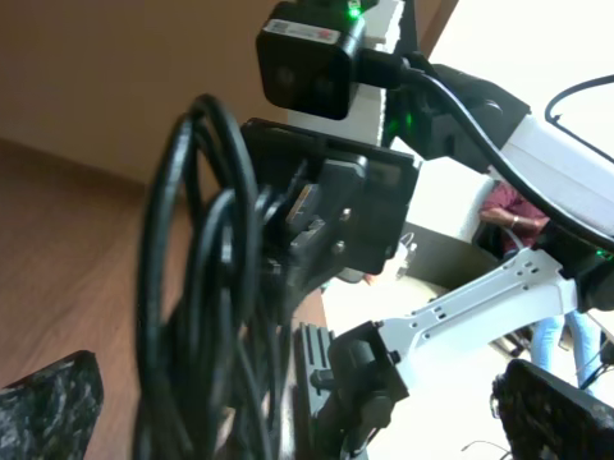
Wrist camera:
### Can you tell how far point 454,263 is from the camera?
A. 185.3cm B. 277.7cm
B

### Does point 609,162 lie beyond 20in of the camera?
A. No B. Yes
A

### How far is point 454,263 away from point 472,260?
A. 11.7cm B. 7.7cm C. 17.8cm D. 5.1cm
A

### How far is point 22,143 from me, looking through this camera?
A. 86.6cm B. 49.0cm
A

